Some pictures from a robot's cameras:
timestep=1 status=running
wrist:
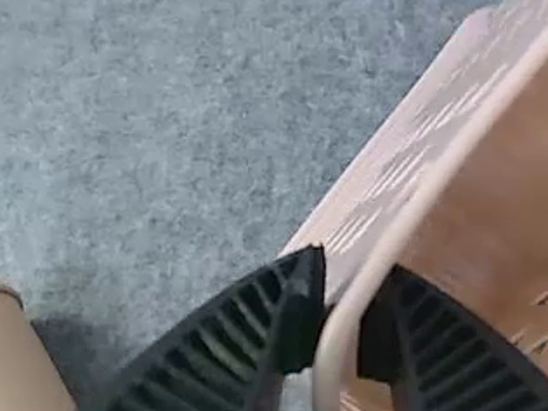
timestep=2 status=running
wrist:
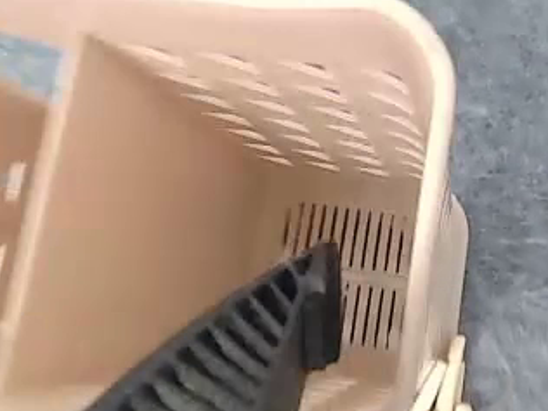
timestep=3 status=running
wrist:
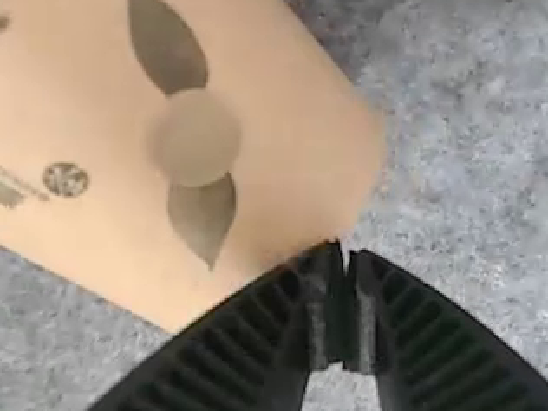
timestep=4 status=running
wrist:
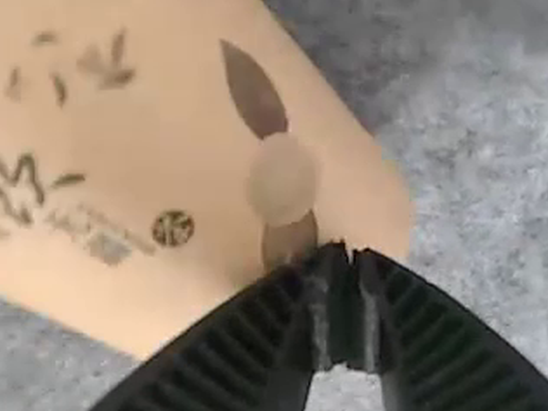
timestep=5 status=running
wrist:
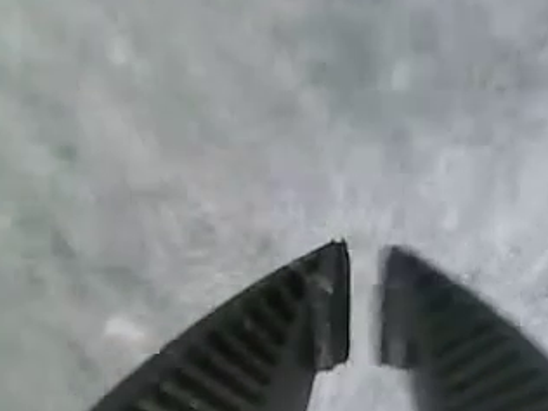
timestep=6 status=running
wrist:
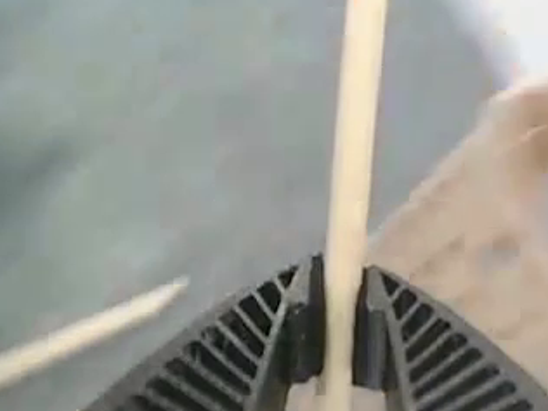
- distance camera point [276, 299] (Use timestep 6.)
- around 0.121 metres
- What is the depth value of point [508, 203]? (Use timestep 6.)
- around 0.227 metres
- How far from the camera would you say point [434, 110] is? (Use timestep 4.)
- around 0.155 metres
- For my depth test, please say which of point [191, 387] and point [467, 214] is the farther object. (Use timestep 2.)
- point [467, 214]
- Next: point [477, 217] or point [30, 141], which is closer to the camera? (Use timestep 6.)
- point [477, 217]
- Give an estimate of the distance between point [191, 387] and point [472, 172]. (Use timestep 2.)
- around 0.191 metres
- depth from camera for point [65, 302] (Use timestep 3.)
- around 0.194 metres
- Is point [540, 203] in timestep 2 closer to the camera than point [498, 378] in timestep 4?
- no
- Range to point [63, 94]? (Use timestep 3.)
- around 0.110 metres
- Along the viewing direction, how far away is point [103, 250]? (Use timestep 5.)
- around 0.154 metres
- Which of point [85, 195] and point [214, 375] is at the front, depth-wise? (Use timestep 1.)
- point [214, 375]
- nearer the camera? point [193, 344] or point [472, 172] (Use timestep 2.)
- point [193, 344]
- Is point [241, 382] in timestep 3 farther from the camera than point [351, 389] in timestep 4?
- no
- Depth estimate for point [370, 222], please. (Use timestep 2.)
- around 0.269 metres
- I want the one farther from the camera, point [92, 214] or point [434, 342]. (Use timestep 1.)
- point [92, 214]
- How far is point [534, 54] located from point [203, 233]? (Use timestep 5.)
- around 0.070 metres
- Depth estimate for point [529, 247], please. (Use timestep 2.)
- around 0.262 metres
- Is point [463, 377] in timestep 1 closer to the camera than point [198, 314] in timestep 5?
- yes
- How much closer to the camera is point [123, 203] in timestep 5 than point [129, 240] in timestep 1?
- 0.211 metres
